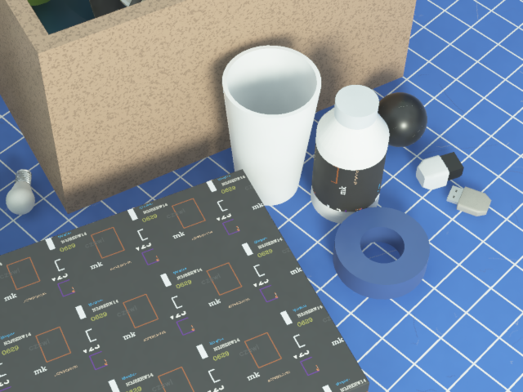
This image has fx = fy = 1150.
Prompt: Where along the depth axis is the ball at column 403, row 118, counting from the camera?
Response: Roughly 87.6cm.

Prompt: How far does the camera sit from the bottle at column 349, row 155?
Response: Roughly 80.1cm.

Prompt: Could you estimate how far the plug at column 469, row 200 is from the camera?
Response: Roughly 86.9cm.

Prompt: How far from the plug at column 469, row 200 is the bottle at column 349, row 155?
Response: Roughly 12.1cm.

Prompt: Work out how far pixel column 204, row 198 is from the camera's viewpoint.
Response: Roughly 80.6cm.

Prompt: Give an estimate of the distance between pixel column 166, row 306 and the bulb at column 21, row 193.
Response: Roughly 16.5cm.

